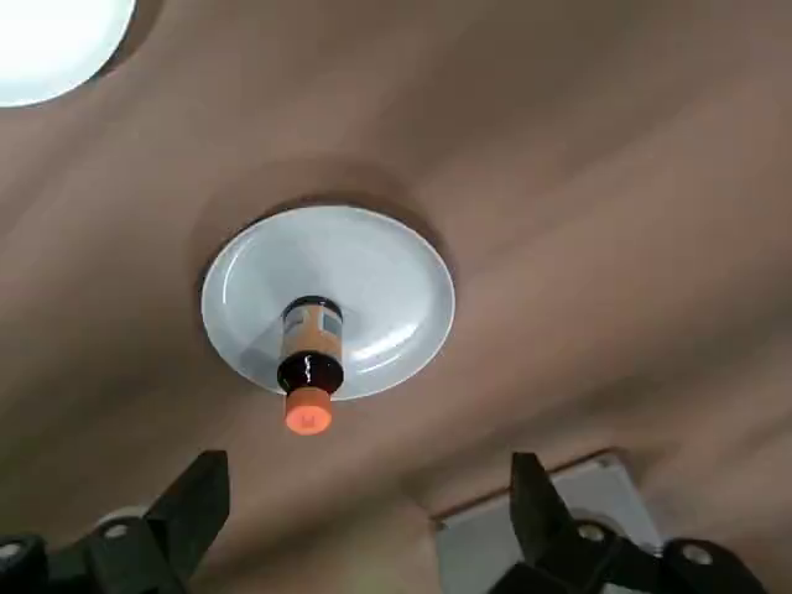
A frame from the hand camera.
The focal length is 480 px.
Figure out whether the white plate seen at 353,256 lies left or right of the hand. Tell me briefly.
Answer:
Left, no doubt.
Along the line the hand is pointing, how far ahead of the fingertips does the white plate seen at 353,256 lie? Tell me briefly.
Answer:
It's 0.196m.
